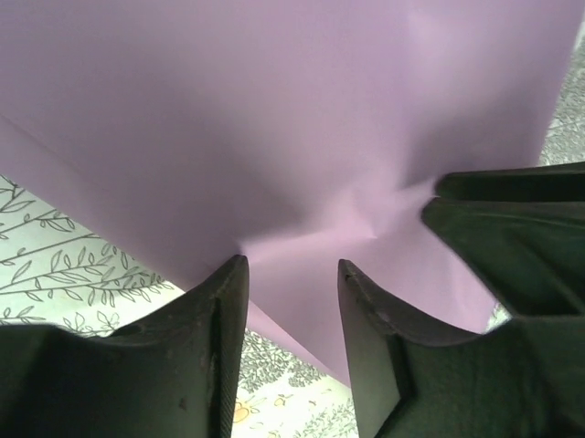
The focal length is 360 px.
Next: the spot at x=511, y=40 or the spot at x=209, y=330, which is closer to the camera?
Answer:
the spot at x=209, y=330
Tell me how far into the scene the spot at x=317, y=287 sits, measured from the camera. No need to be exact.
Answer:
about 18 centimeters
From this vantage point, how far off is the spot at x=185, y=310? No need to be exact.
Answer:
about 9 centimeters
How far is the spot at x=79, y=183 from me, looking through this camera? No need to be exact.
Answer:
about 12 centimeters
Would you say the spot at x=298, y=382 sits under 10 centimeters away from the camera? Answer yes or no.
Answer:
no
